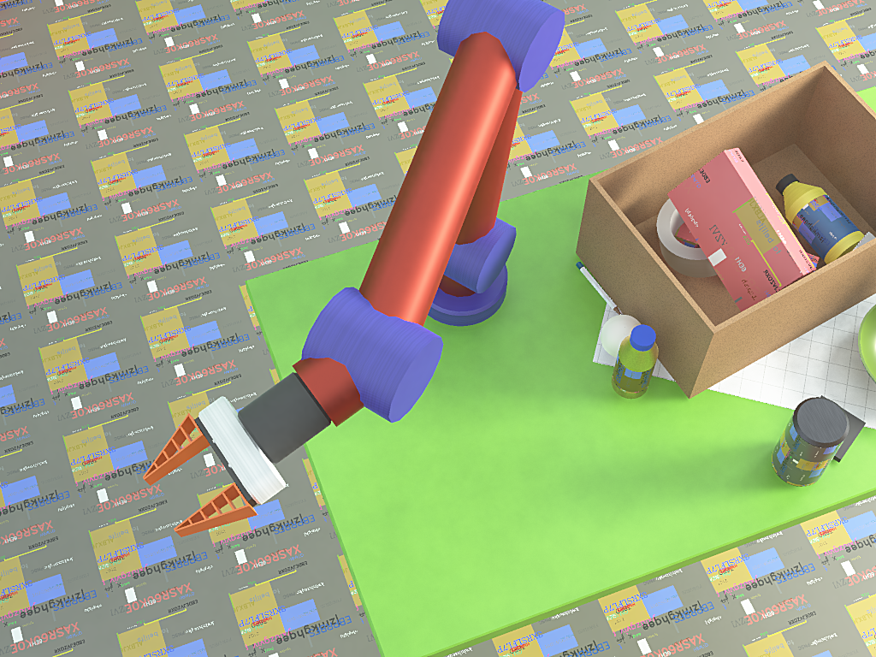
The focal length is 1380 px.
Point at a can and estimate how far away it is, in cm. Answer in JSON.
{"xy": [809, 441], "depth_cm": 160.7}
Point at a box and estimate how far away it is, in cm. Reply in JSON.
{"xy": [740, 229], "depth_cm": 169.8}
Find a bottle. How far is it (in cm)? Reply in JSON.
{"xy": [818, 219], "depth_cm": 183.7}
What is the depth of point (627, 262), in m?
1.741
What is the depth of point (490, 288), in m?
1.805
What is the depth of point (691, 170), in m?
1.855
